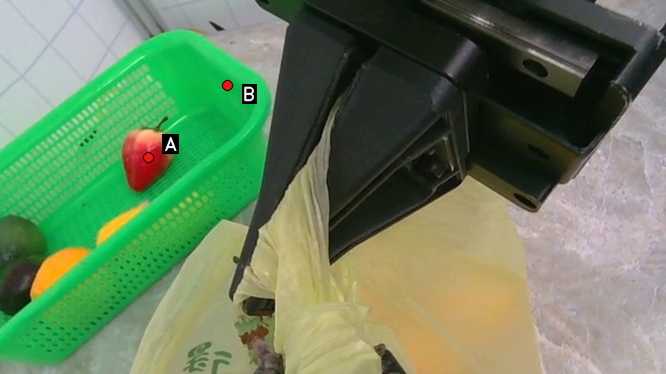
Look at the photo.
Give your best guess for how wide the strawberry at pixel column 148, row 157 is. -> My estimate is 5.3 cm.
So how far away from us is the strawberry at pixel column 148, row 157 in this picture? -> Approximately 50.8 cm.
